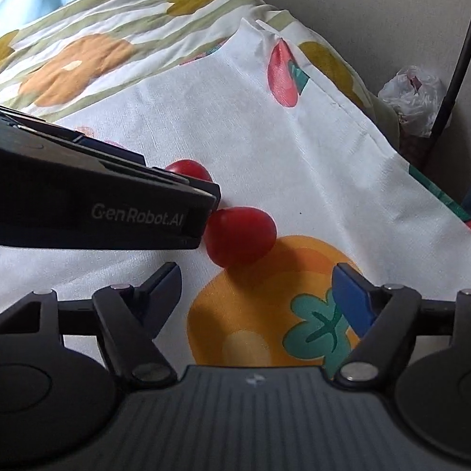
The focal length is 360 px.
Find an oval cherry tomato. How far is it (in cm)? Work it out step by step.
Pixel: (239, 235)
Edge pixels: (234, 207), (245, 264)
Apparent size = √((245 - 234)² + (264 - 207)²) = 58 px
Actual size ≈ 2.7 cm
Depth = focal length × actual size / apparent size = 360 × 2.7 / 58 = 16.8 cm
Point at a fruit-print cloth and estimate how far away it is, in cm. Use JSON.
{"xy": [287, 147], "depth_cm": 21.9}
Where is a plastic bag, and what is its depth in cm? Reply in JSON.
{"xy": [414, 93], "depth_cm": 64.0}
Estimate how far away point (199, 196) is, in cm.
11.8
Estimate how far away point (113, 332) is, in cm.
6.9
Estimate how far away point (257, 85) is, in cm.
26.0
